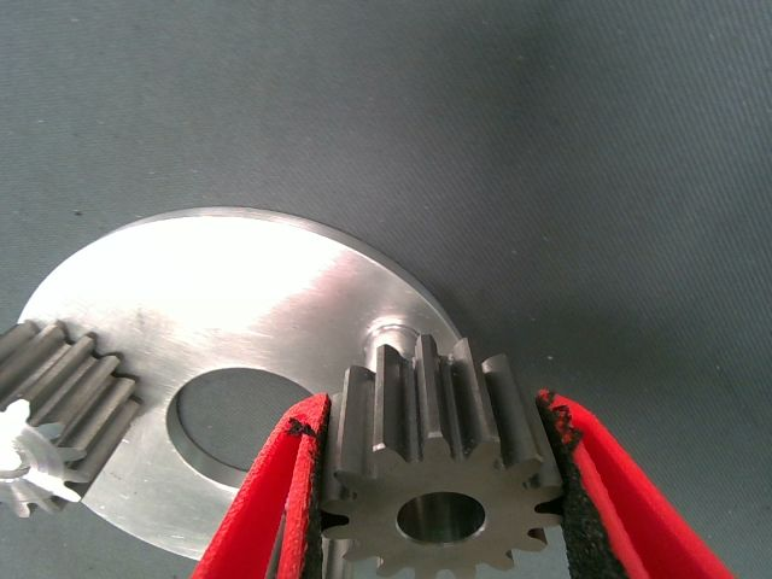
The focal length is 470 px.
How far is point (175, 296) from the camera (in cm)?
11.8
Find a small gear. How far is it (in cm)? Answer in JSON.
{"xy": [68, 409], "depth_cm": 10.8}
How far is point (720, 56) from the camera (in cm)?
10.0
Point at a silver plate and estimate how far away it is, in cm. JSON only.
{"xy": [194, 292], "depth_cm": 11.7}
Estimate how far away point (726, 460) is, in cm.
15.4
